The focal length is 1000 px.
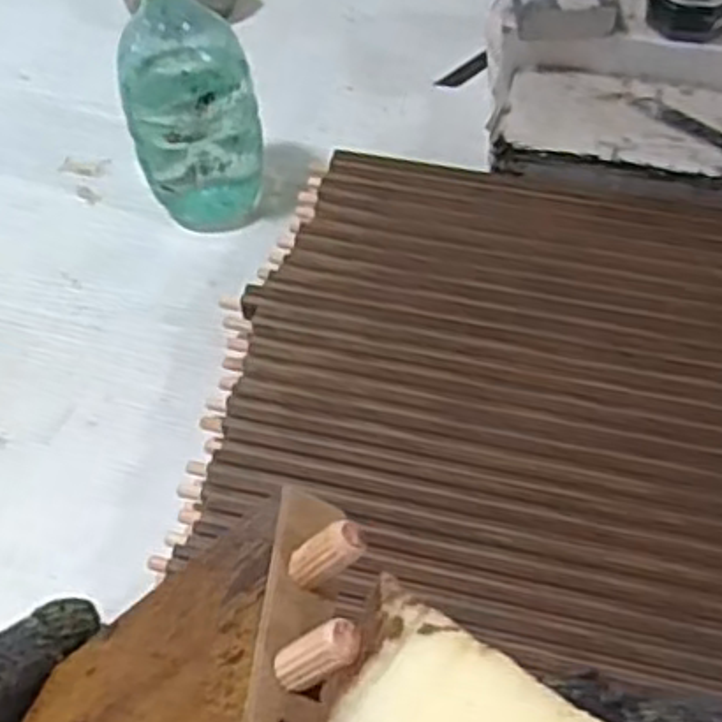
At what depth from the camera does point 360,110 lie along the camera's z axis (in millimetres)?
829

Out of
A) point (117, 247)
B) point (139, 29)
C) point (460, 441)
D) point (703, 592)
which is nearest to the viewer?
point (703, 592)

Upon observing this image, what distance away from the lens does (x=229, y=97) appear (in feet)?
2.217

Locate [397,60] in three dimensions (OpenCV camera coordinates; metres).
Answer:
(0.032, -0.266, 0.875)

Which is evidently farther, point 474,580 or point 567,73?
point 567,73

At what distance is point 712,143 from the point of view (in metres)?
0.693

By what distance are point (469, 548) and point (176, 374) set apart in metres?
0.251

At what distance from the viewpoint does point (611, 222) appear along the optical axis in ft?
2.200

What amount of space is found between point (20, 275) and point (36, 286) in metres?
0.018

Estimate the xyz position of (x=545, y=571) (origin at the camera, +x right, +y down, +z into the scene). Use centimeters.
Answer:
(9.6, 11.0, 52.0)

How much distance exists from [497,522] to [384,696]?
1.248 feet

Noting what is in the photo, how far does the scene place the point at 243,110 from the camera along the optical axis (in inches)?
27.72

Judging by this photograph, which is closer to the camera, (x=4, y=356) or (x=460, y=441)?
(x=460, y=441)

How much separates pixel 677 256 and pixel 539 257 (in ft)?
0.298

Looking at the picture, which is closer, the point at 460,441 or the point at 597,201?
the point at 460,441

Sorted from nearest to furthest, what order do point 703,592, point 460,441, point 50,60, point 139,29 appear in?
point 703,592 → point 460,441 → point 139,29 → point 50,60

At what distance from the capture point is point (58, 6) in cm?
94.6

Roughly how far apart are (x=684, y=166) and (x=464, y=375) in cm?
23.6

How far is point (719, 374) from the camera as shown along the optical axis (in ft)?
1.927

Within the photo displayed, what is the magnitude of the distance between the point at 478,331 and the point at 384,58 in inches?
14.48

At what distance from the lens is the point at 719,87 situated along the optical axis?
729 mm

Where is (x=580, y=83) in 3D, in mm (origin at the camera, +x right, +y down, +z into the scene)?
(165, -209, 741)

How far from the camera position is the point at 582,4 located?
2.314ft
